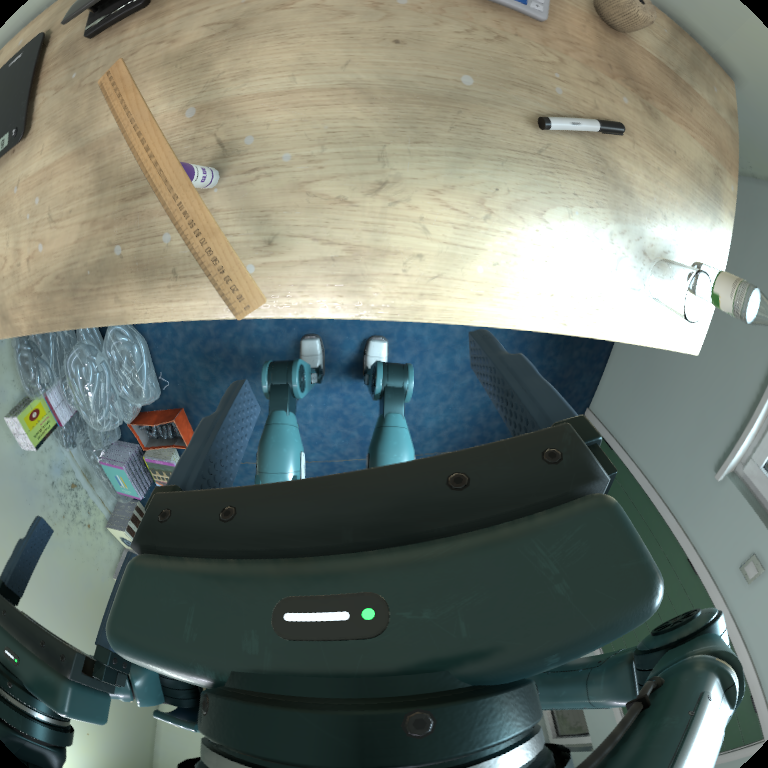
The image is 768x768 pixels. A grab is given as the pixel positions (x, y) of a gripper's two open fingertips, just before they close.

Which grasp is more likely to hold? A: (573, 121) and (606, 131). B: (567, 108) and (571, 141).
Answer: B

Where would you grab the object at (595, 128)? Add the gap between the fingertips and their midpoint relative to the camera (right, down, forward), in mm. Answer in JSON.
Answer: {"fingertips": [[579, 112], [585, 139]], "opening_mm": 37, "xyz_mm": [242, -315, 238]}

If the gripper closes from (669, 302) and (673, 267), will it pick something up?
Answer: No

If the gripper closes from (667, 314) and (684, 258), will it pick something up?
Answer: Yes

